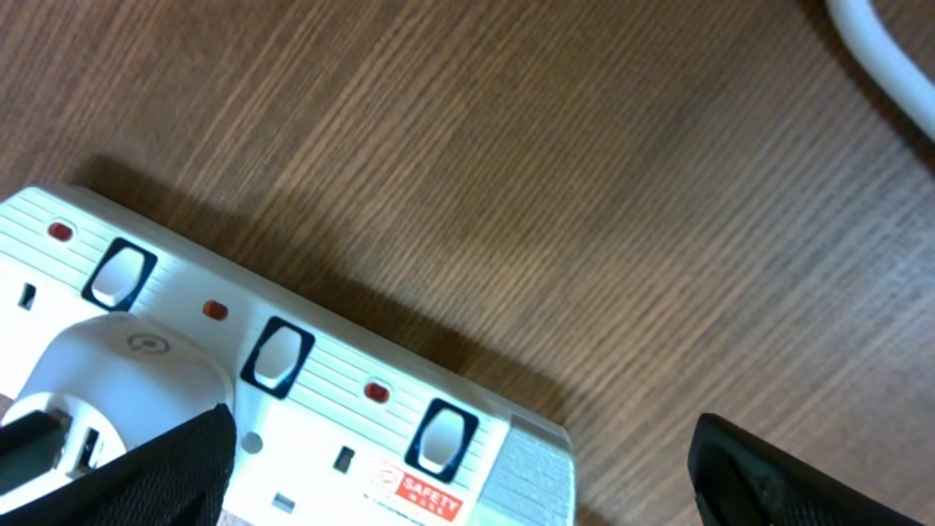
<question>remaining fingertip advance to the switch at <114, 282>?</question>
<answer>0.053m.</answer>
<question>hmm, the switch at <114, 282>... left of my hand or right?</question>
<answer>Left.</answer>
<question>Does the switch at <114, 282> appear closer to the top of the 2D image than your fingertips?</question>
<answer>Yes.</answer>
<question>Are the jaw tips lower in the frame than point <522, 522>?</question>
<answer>No.</answer>
